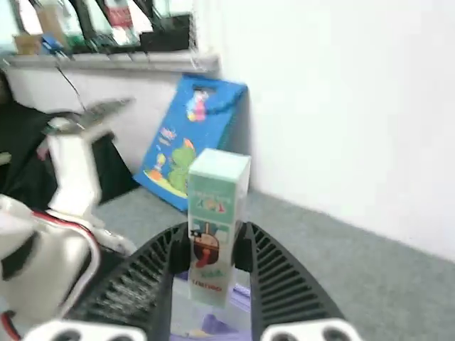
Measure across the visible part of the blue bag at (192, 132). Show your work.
Physical span ≈ 26.1 cm
Edges: (161, 198), (218, 80)
Span in the image = √((218 - 161)² + (198 - 80)²) = 131 px
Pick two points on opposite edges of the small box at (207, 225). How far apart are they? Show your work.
Physical span ≈ 1.8 cm
Edges: (188, 223), (238, 230)
Span in the image = √((238 - 188)² + (230 - 223)²) = 50 px
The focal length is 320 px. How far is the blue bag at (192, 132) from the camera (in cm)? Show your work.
Distance = focal length × physical span / span in the image = 320 × 26.1 / 131 = 63.8 cm
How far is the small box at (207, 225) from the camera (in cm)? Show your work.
Distance = focal length × physical span / span in the image = 320 × 1.8 / 50 = 11.5 cm
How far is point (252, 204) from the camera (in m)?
0.61
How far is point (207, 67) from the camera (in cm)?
62.3
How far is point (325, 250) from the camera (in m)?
0.48
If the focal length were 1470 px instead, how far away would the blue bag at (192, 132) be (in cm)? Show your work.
Distance = focal length × physical span / span in the image = 1470 × 26.1 / 131 = 292.9 cm
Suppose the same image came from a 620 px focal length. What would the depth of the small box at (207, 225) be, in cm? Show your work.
Distance = focal length × physical span / span in the image = 620 × 1.8 / 50 = 22.3 cm
